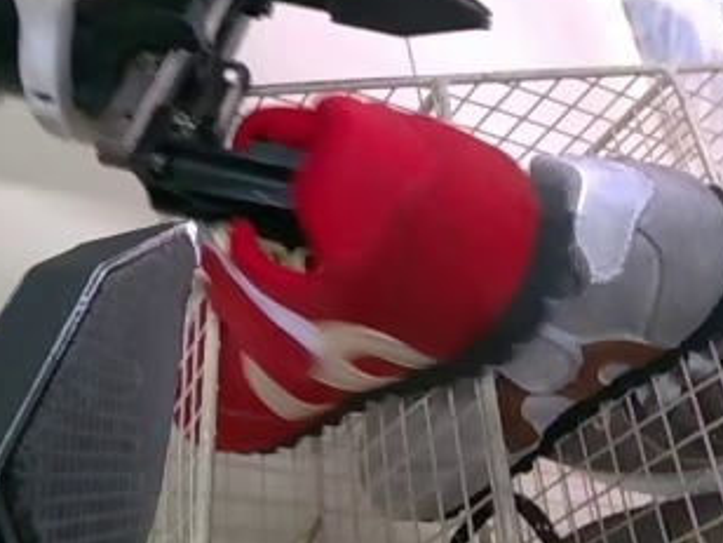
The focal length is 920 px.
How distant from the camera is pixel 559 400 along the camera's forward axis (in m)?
0.261

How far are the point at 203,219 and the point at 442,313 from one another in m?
0.073

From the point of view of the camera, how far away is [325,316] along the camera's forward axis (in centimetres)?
20.7

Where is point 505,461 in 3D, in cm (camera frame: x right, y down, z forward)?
(3.7, 4.9, 23.3)

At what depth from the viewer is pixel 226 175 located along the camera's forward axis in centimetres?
23.0

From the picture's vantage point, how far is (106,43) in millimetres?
237

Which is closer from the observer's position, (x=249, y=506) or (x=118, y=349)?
(x=118, y=349)

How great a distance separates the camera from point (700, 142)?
0.295 metres

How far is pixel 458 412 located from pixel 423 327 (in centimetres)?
7.4

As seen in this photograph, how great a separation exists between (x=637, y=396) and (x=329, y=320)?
0.401 feet

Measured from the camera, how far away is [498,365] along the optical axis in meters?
0.253

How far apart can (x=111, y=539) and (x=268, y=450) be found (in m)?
0.197

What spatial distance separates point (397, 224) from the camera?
194mm

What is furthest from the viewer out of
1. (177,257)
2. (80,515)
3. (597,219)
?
(597,219)

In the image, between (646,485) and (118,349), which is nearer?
(118,349)

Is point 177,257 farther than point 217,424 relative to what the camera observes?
No

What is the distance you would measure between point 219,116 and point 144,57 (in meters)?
0.025

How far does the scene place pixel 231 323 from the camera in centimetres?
23.1

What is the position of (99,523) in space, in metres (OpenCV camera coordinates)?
(-0.021, 0.021, 0.078)

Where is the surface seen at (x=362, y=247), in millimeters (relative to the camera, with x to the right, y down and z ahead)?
(1, -5, 195)

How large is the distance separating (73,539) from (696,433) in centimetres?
23.3

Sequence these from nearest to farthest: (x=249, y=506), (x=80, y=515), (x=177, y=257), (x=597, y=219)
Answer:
(x=80, y=515), (x=177, y=257), (x=597, y=219), (x=249, y=506)

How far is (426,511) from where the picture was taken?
309 millimetres
